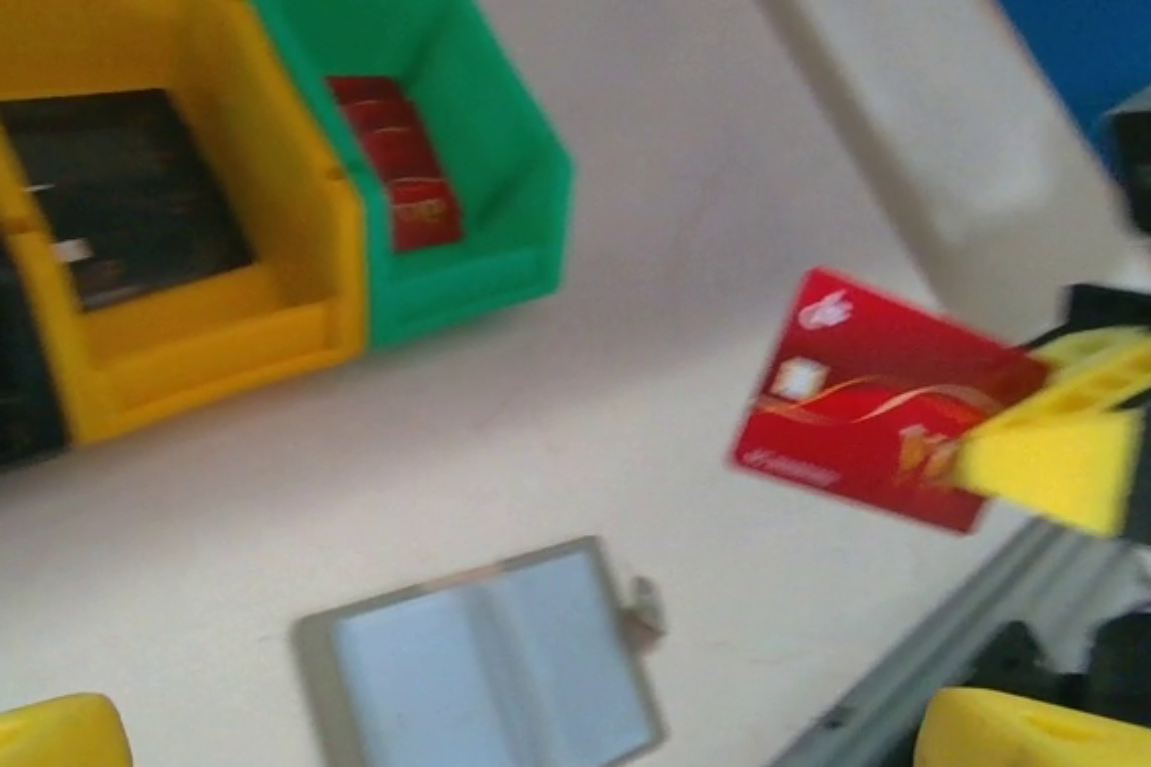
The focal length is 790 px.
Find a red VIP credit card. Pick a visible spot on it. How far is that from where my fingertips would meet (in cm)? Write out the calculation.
Where the fingertips would meet: at (521, 732), depth: about 9.4 cm
Red VIP credit card: at (872, 389), depth: about 20.4 cm
Ahead = object depth - fingertip depth = 20.4 - 9.4 = 11.0 cm
Right of the fingertips: about 9.3 cm
Down from the fingertips: about -4.7 cm
Distance = sqrt(ahead^2 + right^2 + down^2) = sqrt(11.0^2 + 9.3^2 + (-4.7)^2) = 15.2 cm
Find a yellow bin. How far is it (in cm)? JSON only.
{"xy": [5, 27], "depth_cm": 30.0}
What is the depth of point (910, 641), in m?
0.489
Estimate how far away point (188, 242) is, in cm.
34.6
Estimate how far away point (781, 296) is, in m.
0.555
